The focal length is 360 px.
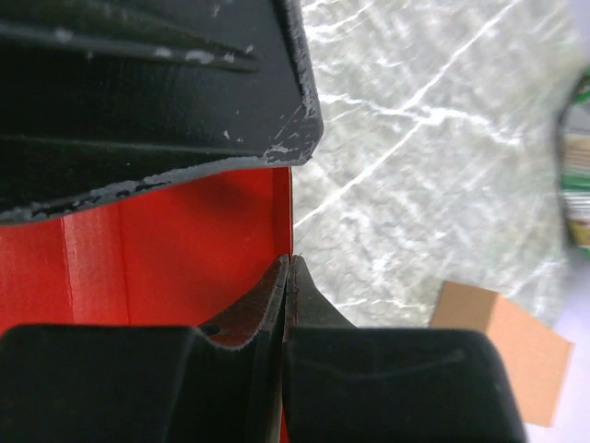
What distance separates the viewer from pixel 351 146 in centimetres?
25.7

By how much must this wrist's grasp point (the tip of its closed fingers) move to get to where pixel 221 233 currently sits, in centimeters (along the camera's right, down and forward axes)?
(-3.0, -1.2, 1.2)

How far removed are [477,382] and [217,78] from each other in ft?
0.201

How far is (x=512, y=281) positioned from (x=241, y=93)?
0.426 m

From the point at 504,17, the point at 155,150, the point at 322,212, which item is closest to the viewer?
the point at 155,150

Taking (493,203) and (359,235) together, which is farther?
(493,203)

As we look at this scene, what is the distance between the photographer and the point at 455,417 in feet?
0.094

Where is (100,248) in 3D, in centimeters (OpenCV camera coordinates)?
(-9.4, 1.4, 16.9)

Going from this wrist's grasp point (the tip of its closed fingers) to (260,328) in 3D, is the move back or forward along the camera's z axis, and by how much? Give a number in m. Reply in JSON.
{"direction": "back", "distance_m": 0.073}

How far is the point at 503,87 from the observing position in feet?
1.197

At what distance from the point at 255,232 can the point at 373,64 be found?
0.175m

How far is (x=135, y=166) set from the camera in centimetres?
6.4

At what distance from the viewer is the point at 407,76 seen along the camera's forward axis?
28.4 centimetres

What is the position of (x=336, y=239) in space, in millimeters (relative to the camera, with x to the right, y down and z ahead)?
(24, 14, 255)

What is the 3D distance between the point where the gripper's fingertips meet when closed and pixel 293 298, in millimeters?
52

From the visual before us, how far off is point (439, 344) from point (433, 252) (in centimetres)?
30.5

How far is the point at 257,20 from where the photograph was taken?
6.3 cm

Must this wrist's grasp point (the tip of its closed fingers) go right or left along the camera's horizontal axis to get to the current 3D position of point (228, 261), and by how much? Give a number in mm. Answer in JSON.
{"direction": "left", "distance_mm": 27}

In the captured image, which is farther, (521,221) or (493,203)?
(521,221)

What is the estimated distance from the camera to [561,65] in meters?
0.435

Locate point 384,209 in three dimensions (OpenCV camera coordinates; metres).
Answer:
(0.064, -0.007, 0.280)

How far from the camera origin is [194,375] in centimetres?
3.6

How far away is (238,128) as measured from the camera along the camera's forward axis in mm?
77

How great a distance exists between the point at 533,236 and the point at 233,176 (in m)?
0.409

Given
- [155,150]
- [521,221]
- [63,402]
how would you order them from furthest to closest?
[521,221] > [155,150] > [63,402]

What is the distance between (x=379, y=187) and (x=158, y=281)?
0.565 ft
